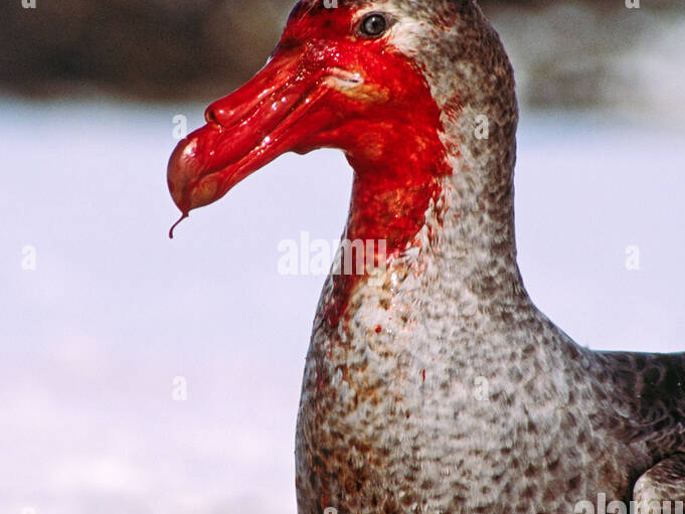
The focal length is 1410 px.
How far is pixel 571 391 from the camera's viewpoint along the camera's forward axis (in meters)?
2.61

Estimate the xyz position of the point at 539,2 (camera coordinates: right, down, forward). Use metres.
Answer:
(2.08, -2.69, 15.03)

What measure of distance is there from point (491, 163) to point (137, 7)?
13.2 meters

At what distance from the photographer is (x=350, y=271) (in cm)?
262

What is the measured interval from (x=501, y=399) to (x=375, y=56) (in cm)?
65

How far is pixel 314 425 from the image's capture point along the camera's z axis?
2.62 meters

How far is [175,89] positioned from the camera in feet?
51.1

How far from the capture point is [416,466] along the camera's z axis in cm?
248

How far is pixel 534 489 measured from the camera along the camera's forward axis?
98.4 inches

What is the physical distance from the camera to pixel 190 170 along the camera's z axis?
2509 millimetres

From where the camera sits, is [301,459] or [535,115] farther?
[535,115]

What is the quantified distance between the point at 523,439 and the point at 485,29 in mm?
746

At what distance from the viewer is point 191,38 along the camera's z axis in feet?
50.0

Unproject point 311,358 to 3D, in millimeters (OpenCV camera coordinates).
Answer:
(-60, 194, 2692)

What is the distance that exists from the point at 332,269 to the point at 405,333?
0.80 feet

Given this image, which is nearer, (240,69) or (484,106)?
(484,106)

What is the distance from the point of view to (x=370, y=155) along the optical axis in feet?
8.44

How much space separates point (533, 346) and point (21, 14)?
13.6 meters

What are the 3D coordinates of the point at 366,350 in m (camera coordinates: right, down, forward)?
(0.04, 0.17, 2.55)

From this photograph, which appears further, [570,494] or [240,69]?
[240,69]

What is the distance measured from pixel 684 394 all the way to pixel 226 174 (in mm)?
1052
